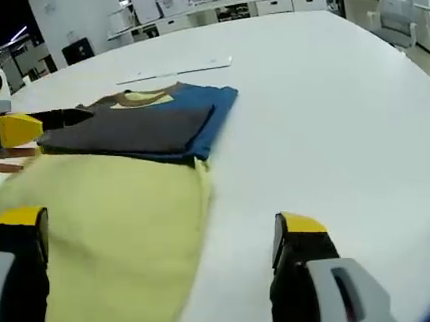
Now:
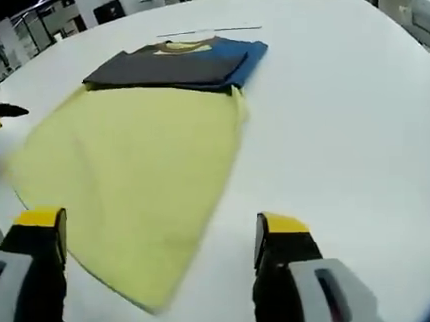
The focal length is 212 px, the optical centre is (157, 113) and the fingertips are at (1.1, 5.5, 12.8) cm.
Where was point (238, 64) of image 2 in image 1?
[203, 123]
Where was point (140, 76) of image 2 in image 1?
[96, 141]
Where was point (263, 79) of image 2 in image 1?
[234, 131]
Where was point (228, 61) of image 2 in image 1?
[192, 118]
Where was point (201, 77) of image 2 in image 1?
[161, 143]
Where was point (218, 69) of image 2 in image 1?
[180, 132]
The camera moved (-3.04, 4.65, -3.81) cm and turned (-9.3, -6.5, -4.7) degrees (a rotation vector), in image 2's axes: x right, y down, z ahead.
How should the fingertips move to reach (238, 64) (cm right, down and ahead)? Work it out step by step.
In image 1: (203, 123)
Lens distortion: too large to triangulate
Depth ~ 28.1 cm
Right of the camera ~ 11.5 cm
Down from the camera ~ -7.0 cm
Offset = (right, down, depth) - fingertips = (11.5, -7.0, 28.1) - (1.1, 5.5, 12.8) = (10.4, -12.5, 15.3) cm
Is that point where the fingertips would close? no
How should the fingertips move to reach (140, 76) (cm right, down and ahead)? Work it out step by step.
In image 1: (96, 141)
Lens distortion: small
Without the rotation = (96, 141) rotated by (9.3, 6.5, 4.7) degrees = (121, 102)
Parallax in y = 102 - 76 = 26 px
Pixels from centre = 102 - 113 = -11 px
Depth = (focal length * move down - pixels from centre * move ahead) / parallax = (212 * 4.65 - (-11) * (-3.81)) / 26 = (985.8 - 41.91) / 26 = 943.89 / 26 = 36.3 cm
Right of the camera = (x - centre x) * depth / focal length = (140 - 157) * 36.3 / 212 = -2.9 cm
Down from the camera = (y - centre y) * depth / focal length = (76 - 113) * 36.3 / 212 = -6.3 cm
Offset = (right, down, depth) - fingertips = (-2.9, -6.3, 36.3) - (1.1, 5.5, 12.8) = (-4.0, -11.8, 23.5) cm
Is that point where the fingertips would close? no
